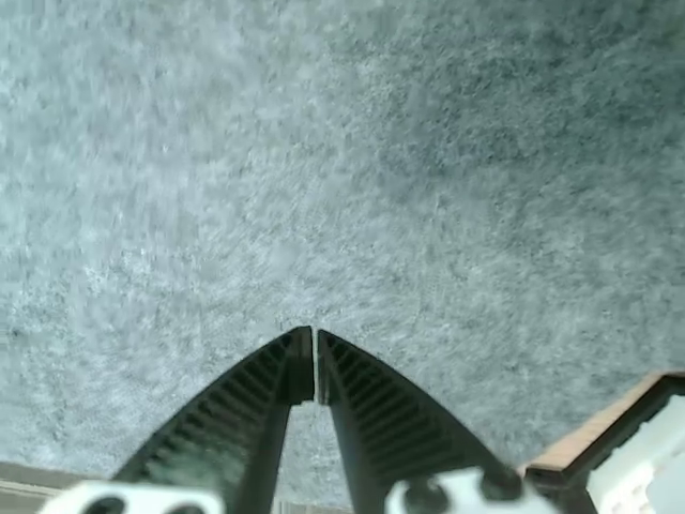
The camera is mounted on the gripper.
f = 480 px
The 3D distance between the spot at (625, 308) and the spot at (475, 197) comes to 2.7 inches.
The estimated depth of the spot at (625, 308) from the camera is 7.0 inches.
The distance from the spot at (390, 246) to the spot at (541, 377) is 3.2 inches.
